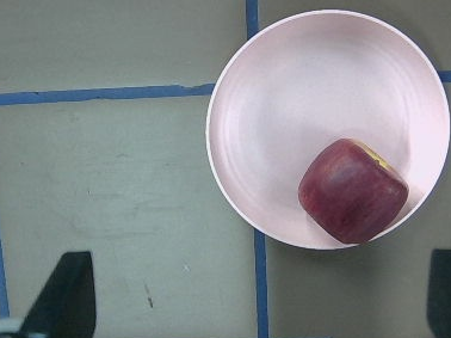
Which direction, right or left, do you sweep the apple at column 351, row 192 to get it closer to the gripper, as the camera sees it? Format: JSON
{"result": "left"}
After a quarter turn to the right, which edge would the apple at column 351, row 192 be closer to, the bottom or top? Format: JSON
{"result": "bottom"}
